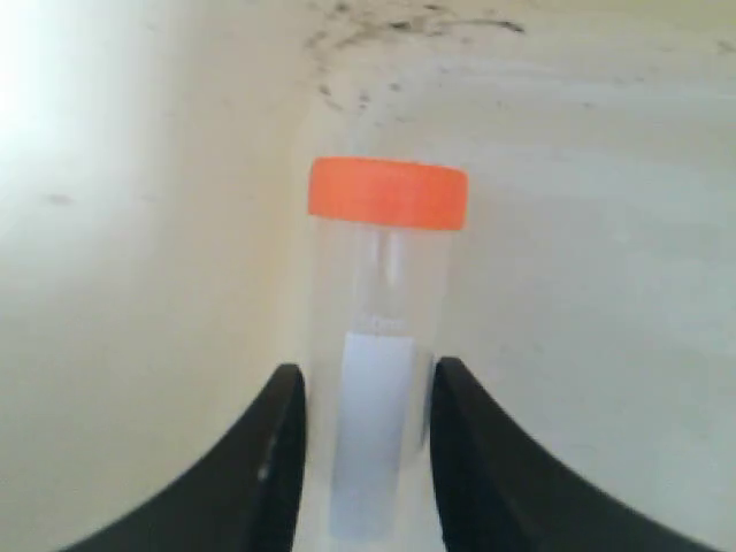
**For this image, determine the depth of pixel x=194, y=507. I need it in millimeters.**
67 mm

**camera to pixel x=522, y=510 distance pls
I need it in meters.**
0.069 m

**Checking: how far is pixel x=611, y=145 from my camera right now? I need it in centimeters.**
14.6 cm

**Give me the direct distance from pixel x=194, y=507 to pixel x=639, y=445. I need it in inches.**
4.7 in

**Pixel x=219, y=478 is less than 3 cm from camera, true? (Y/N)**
N

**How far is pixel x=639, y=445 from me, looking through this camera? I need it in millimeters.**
144 mm

